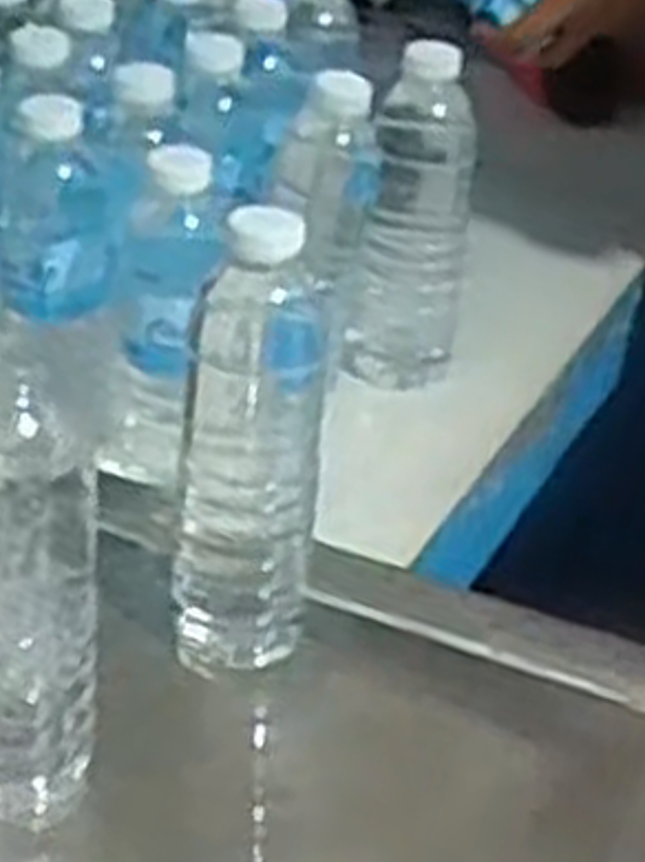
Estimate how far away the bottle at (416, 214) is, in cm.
100.6
